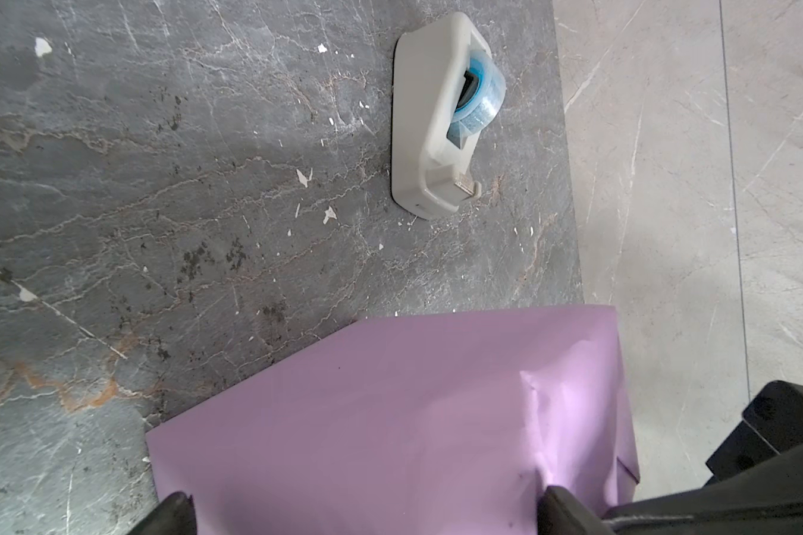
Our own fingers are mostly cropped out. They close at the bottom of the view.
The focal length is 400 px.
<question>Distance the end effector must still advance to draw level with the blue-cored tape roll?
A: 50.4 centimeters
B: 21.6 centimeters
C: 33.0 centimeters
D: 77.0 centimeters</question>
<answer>B</answer>
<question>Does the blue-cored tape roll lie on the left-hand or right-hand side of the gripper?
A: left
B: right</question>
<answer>B</answer>
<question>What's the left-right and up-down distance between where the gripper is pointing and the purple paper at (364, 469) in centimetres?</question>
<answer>0.1 centimeters right, 1.6 centimeters up</answer>
